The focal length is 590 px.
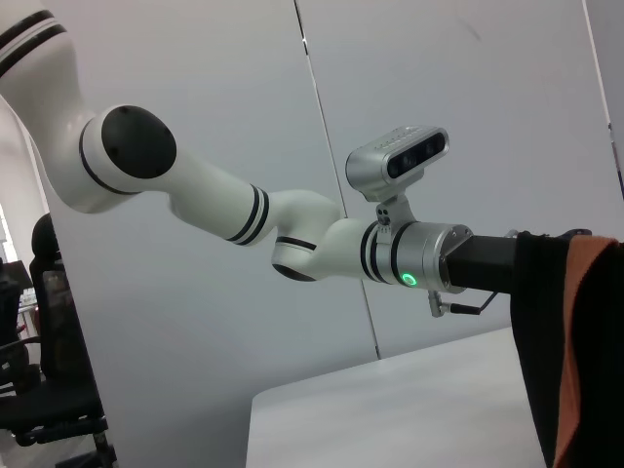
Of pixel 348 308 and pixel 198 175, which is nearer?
pixel 198 175

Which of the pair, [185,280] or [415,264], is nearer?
[415,264]

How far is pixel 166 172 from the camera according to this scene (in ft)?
1.559

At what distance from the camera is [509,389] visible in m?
0.635

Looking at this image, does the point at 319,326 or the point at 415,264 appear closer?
the point at 415,264

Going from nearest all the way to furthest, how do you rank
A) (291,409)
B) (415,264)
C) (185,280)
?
(415,264) < (291,409) < (185,280)

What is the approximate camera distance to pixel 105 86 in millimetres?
808

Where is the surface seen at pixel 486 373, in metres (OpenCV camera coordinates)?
(0.197, 0.163, 0.699)

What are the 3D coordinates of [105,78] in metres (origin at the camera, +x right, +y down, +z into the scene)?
(-0.288, -0.213, 0.807)

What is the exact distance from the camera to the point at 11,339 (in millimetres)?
3253

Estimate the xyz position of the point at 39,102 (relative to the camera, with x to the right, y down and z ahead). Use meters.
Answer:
(-0.210, -0.100, 0.448)

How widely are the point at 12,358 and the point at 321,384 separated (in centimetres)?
245.6

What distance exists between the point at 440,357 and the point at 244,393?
28.1 centimetres

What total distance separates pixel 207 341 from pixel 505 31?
60.6 centimetres

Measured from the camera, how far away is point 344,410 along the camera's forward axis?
0.682 meters

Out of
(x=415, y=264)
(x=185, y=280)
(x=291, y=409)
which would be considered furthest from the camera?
(x=185, y=280)

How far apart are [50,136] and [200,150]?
371mm

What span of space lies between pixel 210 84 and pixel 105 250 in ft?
0.890

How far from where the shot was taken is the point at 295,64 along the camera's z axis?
0.826 m

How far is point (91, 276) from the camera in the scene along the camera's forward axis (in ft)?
2.703

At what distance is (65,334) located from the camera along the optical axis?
2775 mm

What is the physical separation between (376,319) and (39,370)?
247.7 cm

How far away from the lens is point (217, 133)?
825mm
